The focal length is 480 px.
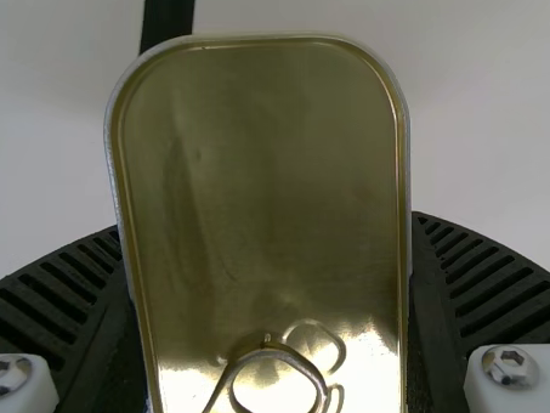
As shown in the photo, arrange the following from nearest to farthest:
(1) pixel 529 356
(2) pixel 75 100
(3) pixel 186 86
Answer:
(1) pixel 529 356, (3) pixel 186 86, (2) pixel 75 100

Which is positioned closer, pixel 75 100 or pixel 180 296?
pixel 180 296

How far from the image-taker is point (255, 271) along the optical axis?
9.1cm

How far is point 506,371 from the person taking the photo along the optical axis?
0.060 meters

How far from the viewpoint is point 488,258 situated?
91mm

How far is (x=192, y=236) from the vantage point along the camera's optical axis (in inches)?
3.53

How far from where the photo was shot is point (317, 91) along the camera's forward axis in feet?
0.282

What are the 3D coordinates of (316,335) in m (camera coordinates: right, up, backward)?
(0.008, -0.025, -0.093)

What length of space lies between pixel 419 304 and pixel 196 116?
0.052m

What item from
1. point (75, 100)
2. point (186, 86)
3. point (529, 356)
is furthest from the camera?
point (75, 100)

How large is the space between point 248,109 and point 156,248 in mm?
30

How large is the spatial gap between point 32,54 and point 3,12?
1.7cm

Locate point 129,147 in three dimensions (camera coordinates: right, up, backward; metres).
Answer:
(-0.026, 0.010, -0.087)

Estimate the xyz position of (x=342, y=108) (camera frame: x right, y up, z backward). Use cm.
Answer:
(1.3, 1.8, -8.6)

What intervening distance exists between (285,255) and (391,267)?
0.021 metres

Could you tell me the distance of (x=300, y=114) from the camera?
0.087 meters

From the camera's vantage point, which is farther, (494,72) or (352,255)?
(494,72)

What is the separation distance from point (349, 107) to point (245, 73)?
0.020m

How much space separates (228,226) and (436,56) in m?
0.141

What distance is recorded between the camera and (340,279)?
9.1 centimetres

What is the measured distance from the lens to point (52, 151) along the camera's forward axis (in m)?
0.189

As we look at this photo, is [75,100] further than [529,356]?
Yes

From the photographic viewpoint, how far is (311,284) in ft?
0.300
